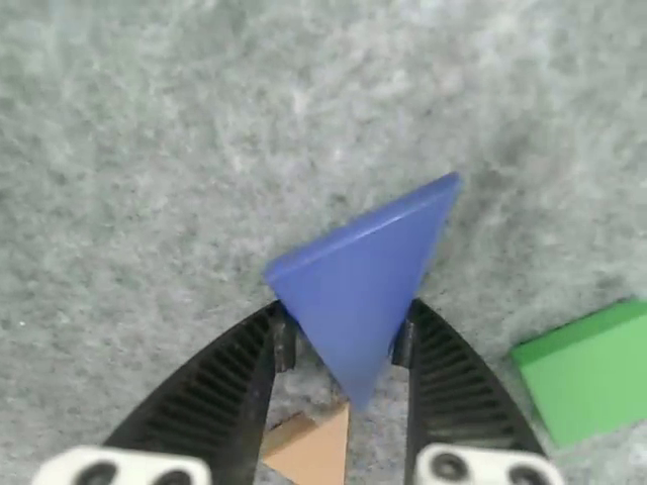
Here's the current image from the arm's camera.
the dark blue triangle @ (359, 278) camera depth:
113 mm
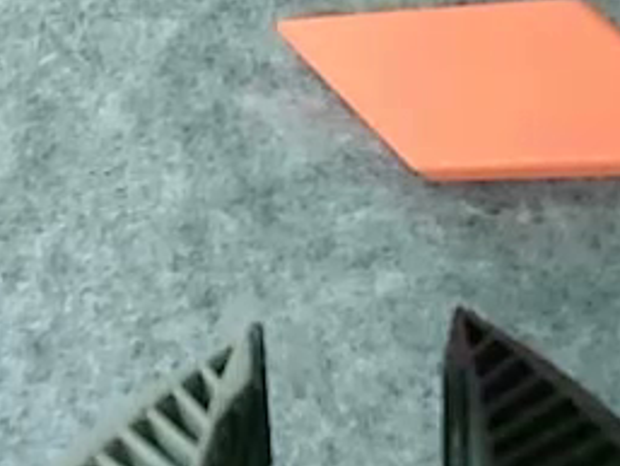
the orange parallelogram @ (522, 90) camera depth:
147 mm
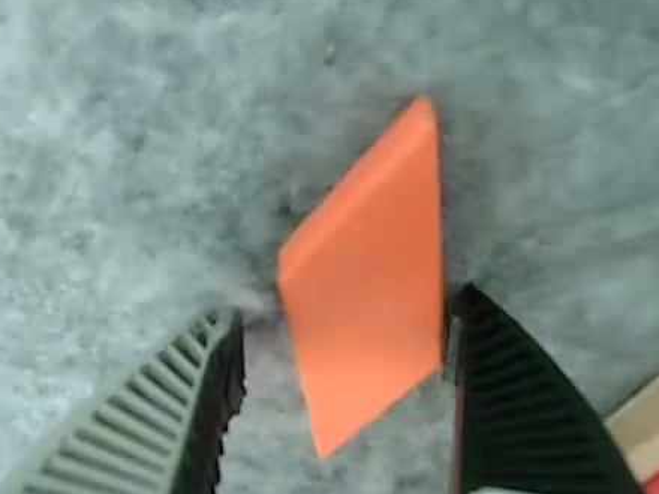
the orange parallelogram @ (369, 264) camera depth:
103 mm
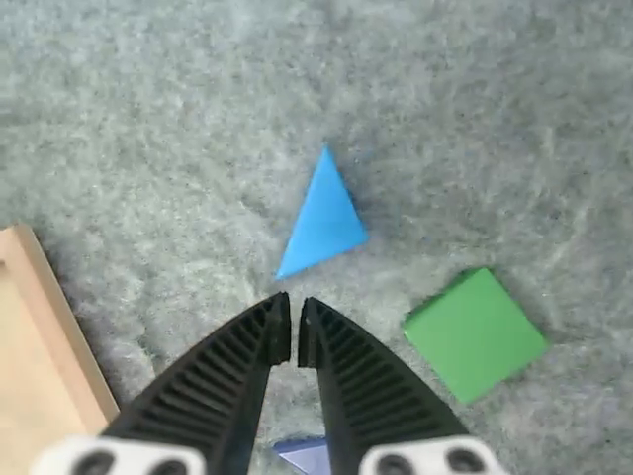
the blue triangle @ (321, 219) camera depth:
154 mm
